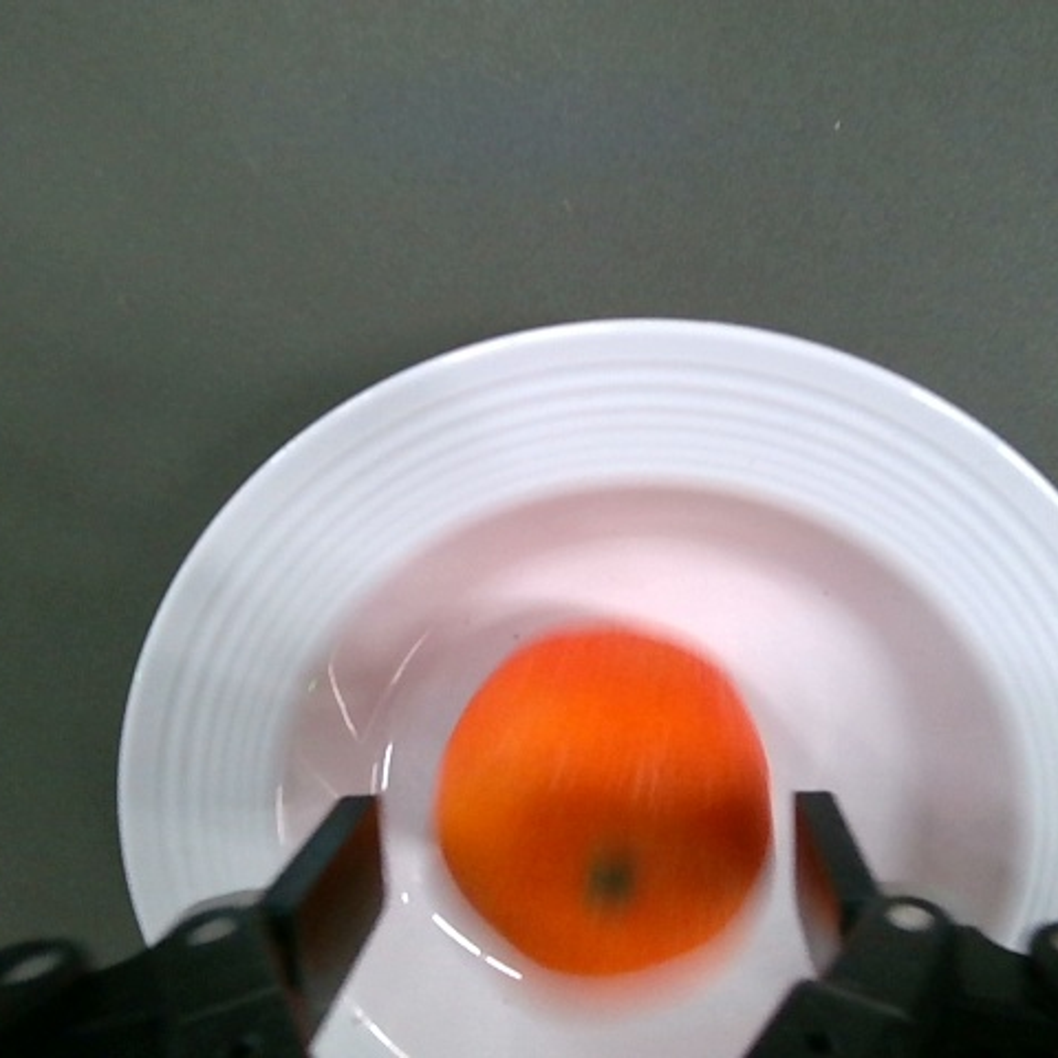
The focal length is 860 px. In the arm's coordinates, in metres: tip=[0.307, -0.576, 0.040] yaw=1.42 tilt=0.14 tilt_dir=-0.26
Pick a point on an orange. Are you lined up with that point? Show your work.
Orange: pixel (605, 803)
Where the gripper would land: (590, 861)
Gap right in the image ≈ 0.005 m
Gap up in the image ≈ 0.021 m
Image right, in the arm's axes = (cos(yaw), sin(yaw)) = (cos(1.42), sin(1.42)) = (0.150, 0.989)
Image up, in the arm's axes = (-sin(yaw), cos(yaw)) = (-0.989, 0.150)
Move = gap right × image right + gap up × image up = 0.005 × (0.150, 0.989) + 0.021 × (-0.989, 0.150) = (-0.020, 0.008) m
Goal = tip + move = (0.307, -0.576) + (-0.020, 0.008) = (0.287, -0.568) m
Distance to move = √((-0.020)² + 0.008²) = 0.022 m
Lined up (within 0.02 m)? 0.022 ≥ 0.02, so no
